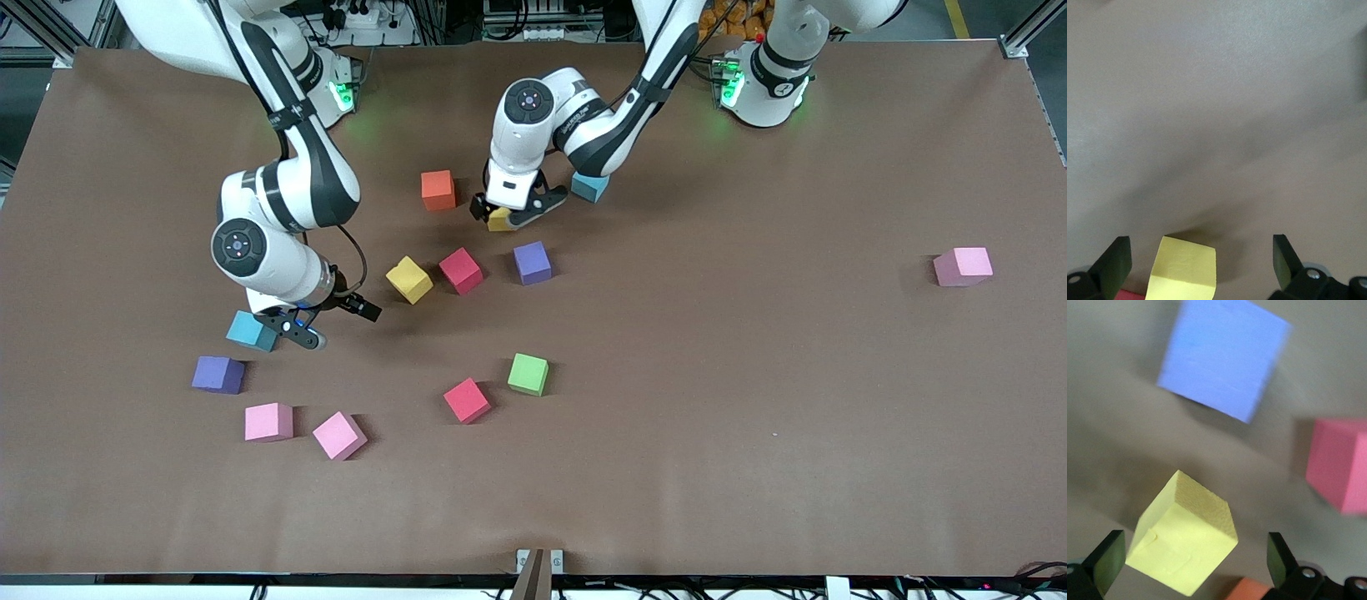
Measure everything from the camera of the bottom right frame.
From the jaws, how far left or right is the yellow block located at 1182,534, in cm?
left by 1.1 centimetres
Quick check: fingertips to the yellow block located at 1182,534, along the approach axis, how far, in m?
0.008 metres
